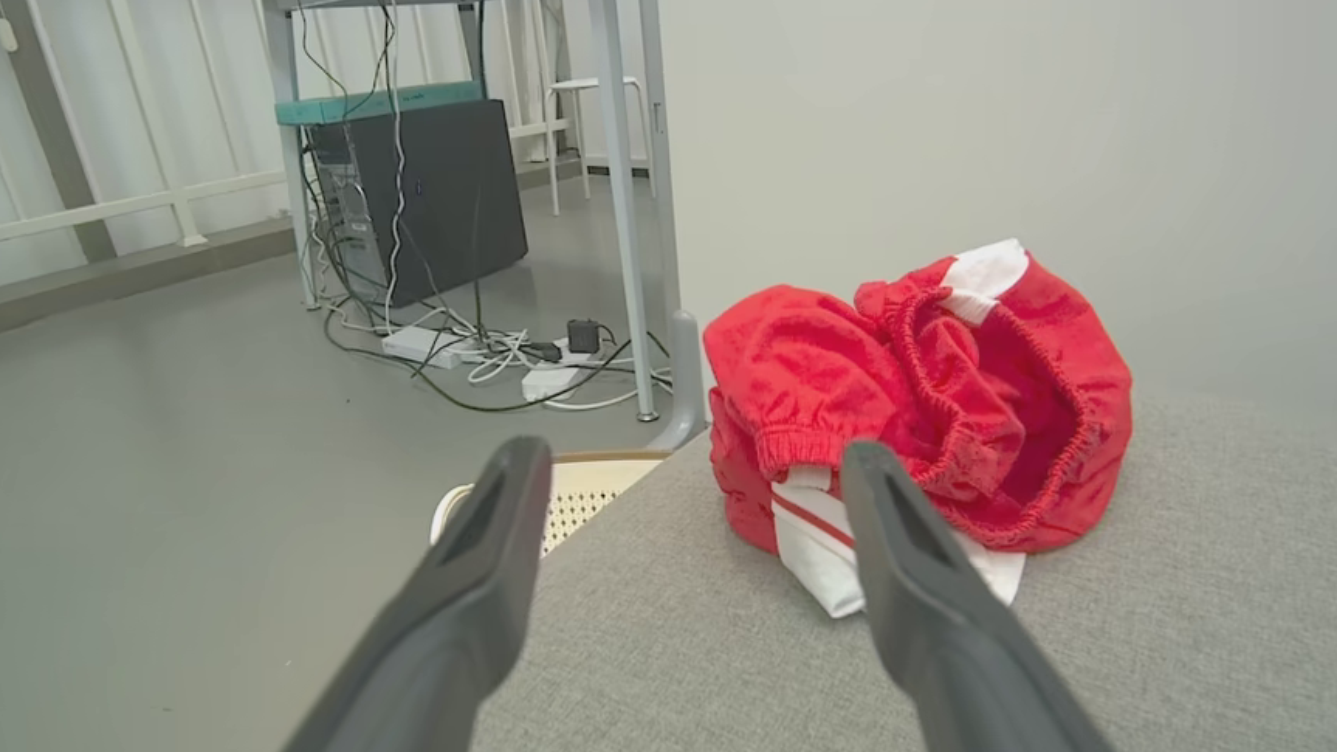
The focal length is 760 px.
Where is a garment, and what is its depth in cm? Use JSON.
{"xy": [964, 366], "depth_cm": 29.6}
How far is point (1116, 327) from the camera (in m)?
0.745
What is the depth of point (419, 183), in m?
1.889
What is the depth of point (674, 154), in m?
0.951
